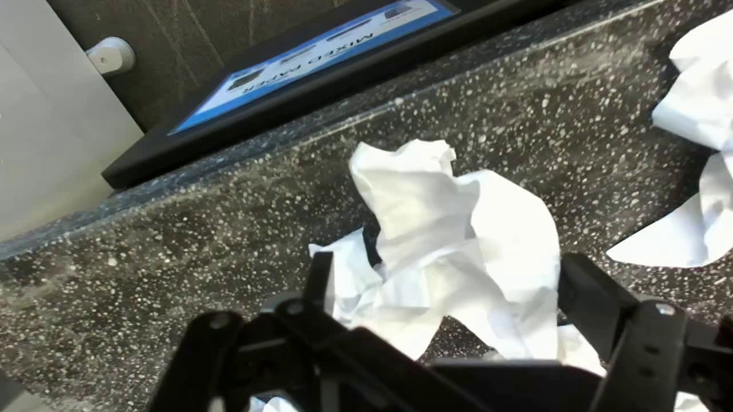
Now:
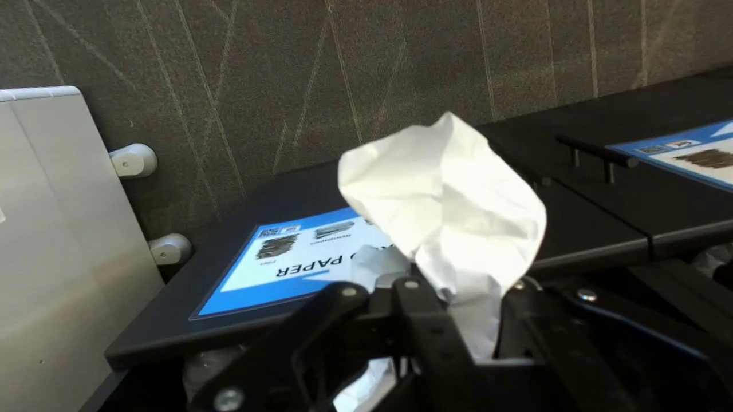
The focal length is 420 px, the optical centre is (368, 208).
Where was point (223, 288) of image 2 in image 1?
[198, 112]
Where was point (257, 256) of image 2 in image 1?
[228, 89]
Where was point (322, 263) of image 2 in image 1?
[283, 74]
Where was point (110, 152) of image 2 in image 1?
[85, 50]
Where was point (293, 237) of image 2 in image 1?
[261, 70]
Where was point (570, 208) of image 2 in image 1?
out of view
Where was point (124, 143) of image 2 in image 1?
[96, 37]
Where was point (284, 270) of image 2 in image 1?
[250, 88]
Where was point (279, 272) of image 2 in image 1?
[246, 90]
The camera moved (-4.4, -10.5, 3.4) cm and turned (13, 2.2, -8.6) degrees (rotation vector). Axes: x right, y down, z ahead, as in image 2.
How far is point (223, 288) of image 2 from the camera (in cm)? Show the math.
Same point in image 1: (198, 112)
Lens distortion: small
Corrected for the turn = (198, 112) rotated by (-13, -2.2, 8.6) degrees = (194, 183)
Disparity in y = 183 - 288 = -105 px
Pixels from centre = 183 - 208 = -25 px
Depth = (focal length × move down - pixels from centre × move ahead) / disparity = (420 × (-10.5) - (-25) × 3.4) / (-105) = (-4410 - (-85)) / (-105) = -4325 / (-105) = 41.2 cm
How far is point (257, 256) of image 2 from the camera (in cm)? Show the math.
Same point in image 1: (228, 89)
Lens distortion: small
Corrected for the turn = (228, 89) rotated by (-13, -2.2, 8.6) degrees = (228, 166)
Disparity in y = 166 - 256 = -90 px
Pixels from centre = 166 - 208 = -42 px
Depth = (focal length × move down - pixels from centre × move ahead) / disparity = (420 × (-10.5) - (-42) × 3.4) / (-90) = (-4410 - (-142.8)) / (-90) = -4267.2 / (-90) = 47.4 cm
